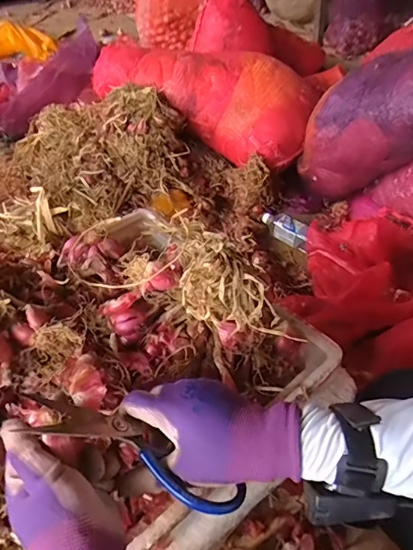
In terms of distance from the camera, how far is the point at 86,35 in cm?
181.7

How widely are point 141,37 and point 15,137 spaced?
3.149 feet

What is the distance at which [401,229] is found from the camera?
107.9cm

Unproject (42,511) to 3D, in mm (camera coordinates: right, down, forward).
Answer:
(-112, 162, 287)

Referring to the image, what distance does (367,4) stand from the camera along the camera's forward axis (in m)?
2.03

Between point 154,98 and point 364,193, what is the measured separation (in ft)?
2.31

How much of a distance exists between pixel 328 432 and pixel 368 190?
1122mm

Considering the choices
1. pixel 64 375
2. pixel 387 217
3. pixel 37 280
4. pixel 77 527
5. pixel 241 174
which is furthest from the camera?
pixel 241 174

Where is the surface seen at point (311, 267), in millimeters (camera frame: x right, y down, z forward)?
(276, -21, 1105)

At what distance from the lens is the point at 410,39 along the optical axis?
1412 millimetres

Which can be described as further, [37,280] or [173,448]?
[37,280]

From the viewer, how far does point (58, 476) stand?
0.29 metres

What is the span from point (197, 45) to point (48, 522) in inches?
64.58

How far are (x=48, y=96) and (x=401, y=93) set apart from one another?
1360 mm

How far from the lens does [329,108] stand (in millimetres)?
1133

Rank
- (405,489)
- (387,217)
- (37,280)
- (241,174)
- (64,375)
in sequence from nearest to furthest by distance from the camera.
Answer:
(405,489) < (64,375) < (37,280) < (387,217) < (241,174)

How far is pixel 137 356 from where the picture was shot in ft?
1.53

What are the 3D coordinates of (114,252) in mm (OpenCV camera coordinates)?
(-117, -29, 537)

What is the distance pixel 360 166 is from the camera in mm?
1212

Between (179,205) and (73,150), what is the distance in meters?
0.36

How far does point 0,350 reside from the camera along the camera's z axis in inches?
15.58

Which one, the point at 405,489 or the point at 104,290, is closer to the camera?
the point at 405,489

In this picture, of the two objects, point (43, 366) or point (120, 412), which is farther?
point (43, 366)
